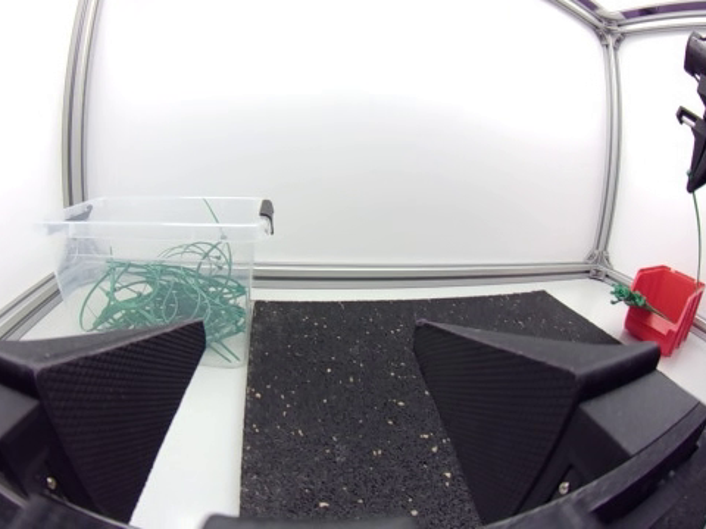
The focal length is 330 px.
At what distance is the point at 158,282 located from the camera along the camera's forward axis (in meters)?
0.301

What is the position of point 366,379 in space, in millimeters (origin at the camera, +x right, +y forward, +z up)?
(18, 355, -128)

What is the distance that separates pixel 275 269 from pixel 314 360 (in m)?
0.256

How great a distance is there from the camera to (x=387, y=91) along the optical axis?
0.571m

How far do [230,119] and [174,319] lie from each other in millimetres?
378

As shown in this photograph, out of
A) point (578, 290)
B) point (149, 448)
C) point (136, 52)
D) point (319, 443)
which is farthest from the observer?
point (578, 290)

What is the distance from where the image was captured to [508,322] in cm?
51.3

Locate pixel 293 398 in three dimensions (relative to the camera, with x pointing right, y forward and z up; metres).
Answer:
(-0.056, 0.312, -0.136)

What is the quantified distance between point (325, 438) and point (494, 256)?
0.629 meters

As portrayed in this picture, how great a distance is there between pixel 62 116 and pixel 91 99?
72 millimetres

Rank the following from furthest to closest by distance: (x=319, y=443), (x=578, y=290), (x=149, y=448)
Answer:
(x=578, y=290) > (x=319, y=443) > (x=149, y=448)

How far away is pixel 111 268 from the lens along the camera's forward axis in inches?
11.11

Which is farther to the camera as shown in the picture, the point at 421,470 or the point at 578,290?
the point at 578,290

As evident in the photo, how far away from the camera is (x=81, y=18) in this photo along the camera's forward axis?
0.331 meters

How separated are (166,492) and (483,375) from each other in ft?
0.830

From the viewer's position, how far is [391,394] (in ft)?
1.100

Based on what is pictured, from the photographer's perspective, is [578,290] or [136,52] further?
[578,290]

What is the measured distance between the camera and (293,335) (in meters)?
0.427

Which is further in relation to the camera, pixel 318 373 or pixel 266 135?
pixel 266 135

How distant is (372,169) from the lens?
24.27 inches

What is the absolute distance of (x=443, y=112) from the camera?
609 millimetres

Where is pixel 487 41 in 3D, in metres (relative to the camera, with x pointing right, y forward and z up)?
(0.317, 0.575, 0.477)

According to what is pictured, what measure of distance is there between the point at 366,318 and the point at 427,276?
226 mm
